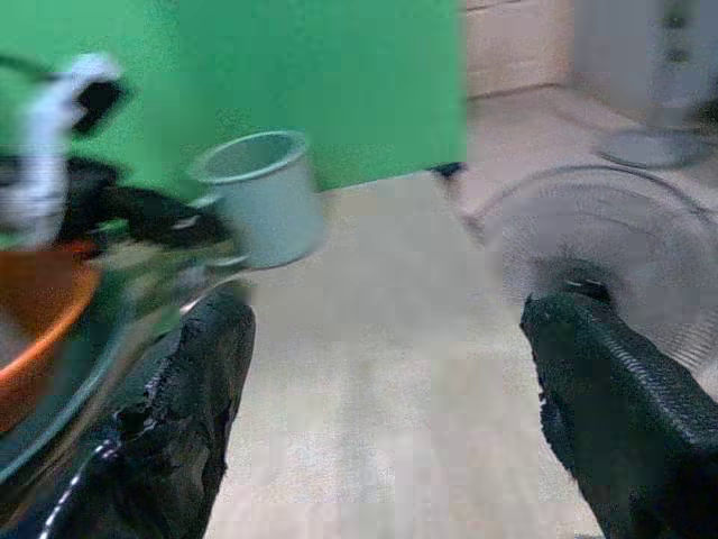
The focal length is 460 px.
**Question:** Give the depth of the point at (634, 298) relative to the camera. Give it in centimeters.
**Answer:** 72.7 centimetres.

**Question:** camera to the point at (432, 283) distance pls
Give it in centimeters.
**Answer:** 29.1 centimetres.

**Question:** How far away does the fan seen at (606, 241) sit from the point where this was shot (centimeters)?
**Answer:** 76.4 centimetres.

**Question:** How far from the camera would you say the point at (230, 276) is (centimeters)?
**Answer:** 33.8 centimetres.

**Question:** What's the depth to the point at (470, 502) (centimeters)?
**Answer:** 17.5 centimetres.

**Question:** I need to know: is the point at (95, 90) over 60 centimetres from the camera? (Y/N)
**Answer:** N.

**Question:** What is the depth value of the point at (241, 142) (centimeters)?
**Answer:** 36.2 centimetres.

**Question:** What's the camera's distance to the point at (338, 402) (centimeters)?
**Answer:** 22.7 centimetres.

